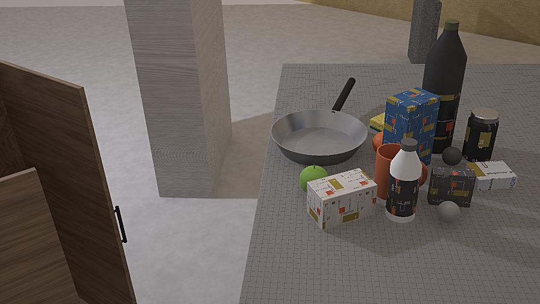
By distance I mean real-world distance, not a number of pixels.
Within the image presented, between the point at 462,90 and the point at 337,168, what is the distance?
602mm

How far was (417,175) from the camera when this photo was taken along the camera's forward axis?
917 mm

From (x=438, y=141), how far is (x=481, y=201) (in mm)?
201

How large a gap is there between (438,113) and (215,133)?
142.6 cm

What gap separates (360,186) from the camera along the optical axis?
0.954 m

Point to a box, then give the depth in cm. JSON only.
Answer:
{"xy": [492, 175], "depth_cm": 105.1}

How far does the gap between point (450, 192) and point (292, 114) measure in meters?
0.470

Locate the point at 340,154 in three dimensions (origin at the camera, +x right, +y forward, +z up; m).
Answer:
(0.161, 1.121, -0.005)

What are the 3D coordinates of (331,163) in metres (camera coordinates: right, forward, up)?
(0.145, 1.151, -0.028)

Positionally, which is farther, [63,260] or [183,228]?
[183,228]

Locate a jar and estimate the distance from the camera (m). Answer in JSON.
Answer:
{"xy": [480, 134], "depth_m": 1.102}

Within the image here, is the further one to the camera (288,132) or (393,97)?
(288,132)

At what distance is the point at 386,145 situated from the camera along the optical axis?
1.039 m

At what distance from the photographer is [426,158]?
113.1 cm

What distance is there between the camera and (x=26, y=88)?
4.424 ft

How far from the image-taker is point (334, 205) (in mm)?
938

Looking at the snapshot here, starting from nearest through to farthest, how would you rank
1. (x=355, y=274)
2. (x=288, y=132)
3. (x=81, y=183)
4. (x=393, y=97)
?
(x=355, y=274) < (x=393, y=97) < (x=288, y=132) < (x=81, y=183)

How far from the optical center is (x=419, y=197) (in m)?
1.040

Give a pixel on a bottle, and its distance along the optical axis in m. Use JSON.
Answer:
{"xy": [404, 183], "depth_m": 0.922}

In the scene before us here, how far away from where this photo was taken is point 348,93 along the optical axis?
4.509 feet
